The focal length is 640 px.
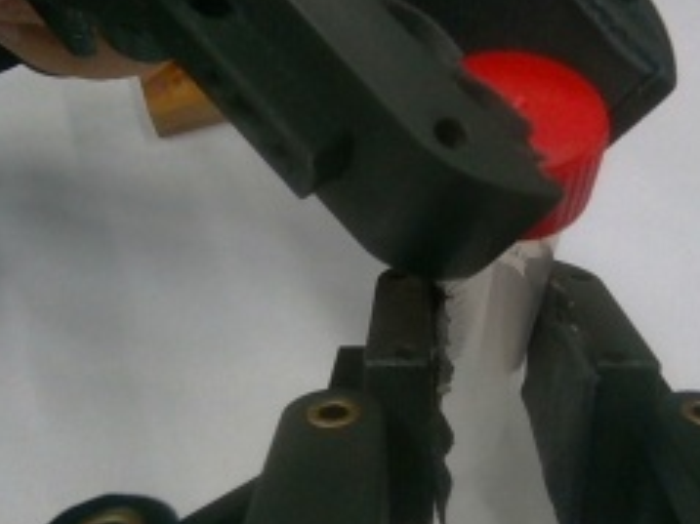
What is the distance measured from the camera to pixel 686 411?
6.7 centimetres

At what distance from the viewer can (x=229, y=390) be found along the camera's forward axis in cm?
23.4

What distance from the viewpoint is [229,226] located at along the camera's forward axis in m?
0.287

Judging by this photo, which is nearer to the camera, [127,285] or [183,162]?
[127,285]

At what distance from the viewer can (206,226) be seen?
0.944 feet

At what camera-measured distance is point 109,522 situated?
0.061 metres

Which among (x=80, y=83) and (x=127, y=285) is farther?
(x=80, y=83)

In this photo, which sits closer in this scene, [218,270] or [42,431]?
[42,431]

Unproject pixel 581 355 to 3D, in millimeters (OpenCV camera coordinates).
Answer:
(28, 11, 74)

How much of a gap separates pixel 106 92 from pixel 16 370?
0.171 m

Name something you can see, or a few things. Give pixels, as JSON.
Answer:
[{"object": "cap", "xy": [555, 127]}]

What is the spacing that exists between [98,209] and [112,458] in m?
0.123

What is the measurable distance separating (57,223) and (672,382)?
0.863ft

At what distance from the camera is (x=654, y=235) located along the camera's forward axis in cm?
26.8

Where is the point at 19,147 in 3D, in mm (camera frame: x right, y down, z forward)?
(-159, -55, 328)

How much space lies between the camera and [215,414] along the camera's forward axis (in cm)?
22.8

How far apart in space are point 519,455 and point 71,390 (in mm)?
160

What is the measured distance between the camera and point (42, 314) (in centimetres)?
26.2
